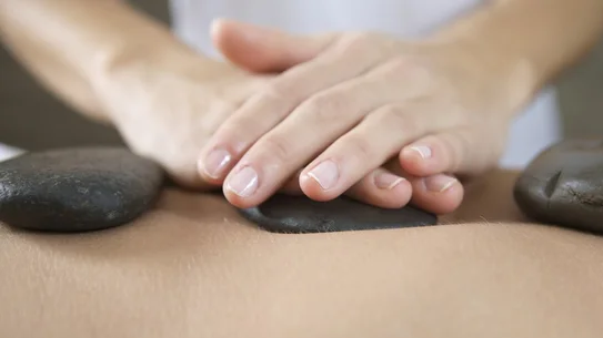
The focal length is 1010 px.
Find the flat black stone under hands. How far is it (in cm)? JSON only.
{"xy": [331, 216], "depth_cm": 38.4}
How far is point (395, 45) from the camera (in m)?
0.47
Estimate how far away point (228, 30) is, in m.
0.45
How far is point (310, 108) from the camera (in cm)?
42.4
